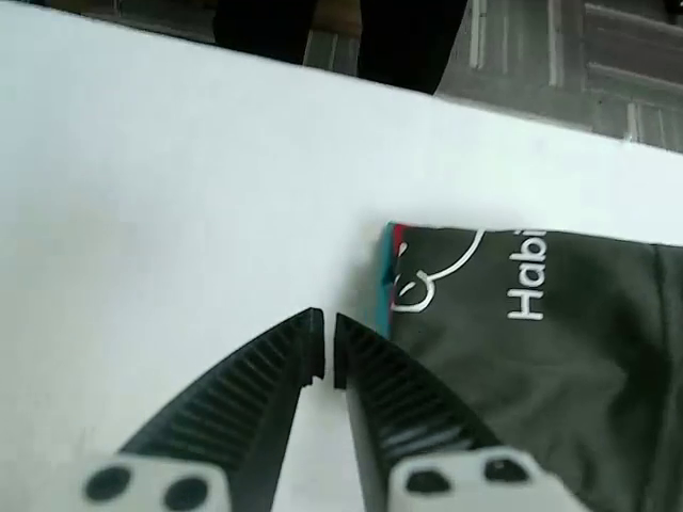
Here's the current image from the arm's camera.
Between the surface at (x=278, y=239) and the surface at (x=222, y=428), the object deeper in the scene is the surface at (x=278, y=239).
From the surface at (x=644, y=371) to the surface at (x=278, y=239) it is 9.1 inches.
Along the camera's viewing axis, the surface at (x=662, y=118) is 52.8 inches out.
The scene depth at the surface at (x=651, y=99) is 53.4 inches.
